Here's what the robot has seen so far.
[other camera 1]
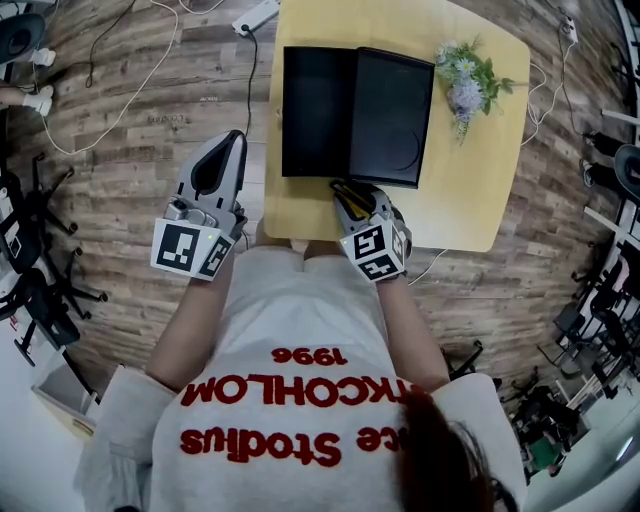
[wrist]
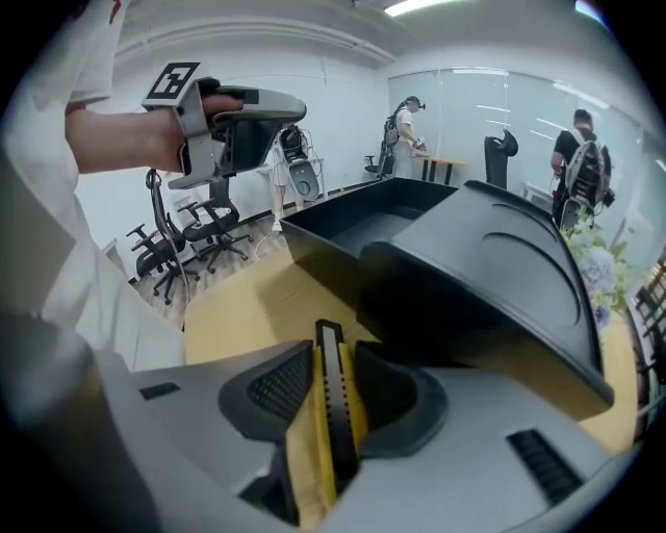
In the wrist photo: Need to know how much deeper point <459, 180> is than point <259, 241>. around 0.29 m
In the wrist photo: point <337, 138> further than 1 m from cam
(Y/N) Y
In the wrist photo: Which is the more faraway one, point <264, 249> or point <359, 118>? point <359, 118>
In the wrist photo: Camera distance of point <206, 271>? around 1.42 m
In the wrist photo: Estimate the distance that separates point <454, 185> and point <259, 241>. around 3.20 m
